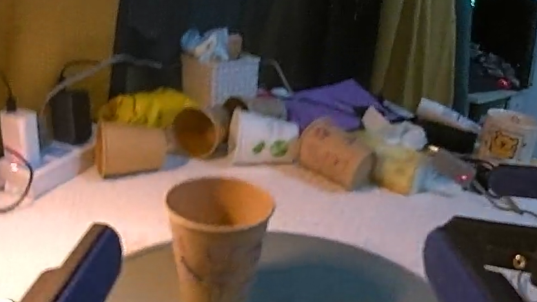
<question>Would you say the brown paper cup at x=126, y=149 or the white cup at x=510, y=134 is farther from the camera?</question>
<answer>The white cup.</answer>
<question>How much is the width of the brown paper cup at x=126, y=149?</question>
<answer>56 millimetres.</answer>
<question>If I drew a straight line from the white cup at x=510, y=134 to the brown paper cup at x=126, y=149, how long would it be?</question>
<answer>532 millimetres.</answer>
